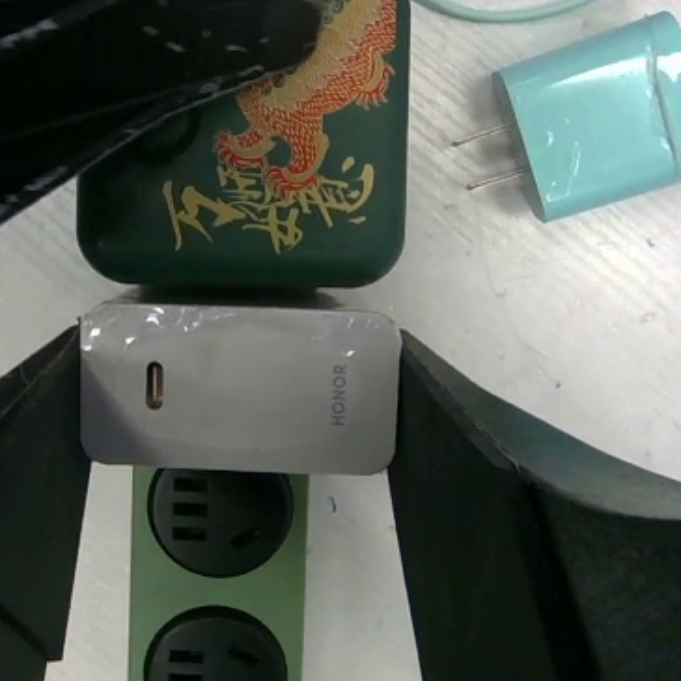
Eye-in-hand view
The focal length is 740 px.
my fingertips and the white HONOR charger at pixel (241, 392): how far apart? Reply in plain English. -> The straight-line distance between the gripper tips and the white HONOR charger at pixel (241, 392) is 2.5 centimeters.
